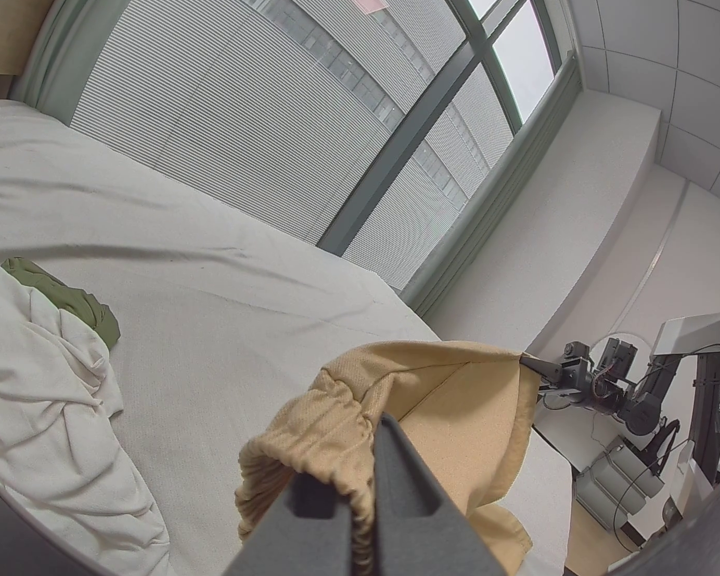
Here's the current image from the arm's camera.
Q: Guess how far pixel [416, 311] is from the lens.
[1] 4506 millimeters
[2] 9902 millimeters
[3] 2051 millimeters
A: 3
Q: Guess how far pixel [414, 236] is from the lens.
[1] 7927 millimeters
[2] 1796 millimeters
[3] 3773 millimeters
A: 2
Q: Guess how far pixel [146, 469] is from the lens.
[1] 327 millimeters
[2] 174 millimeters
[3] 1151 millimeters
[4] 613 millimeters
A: 2
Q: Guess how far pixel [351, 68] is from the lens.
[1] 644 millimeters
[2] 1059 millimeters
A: 2
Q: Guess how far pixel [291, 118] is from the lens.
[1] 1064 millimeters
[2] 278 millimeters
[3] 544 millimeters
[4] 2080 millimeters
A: 1
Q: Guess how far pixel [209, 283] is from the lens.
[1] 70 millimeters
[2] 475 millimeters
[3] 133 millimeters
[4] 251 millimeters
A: 2
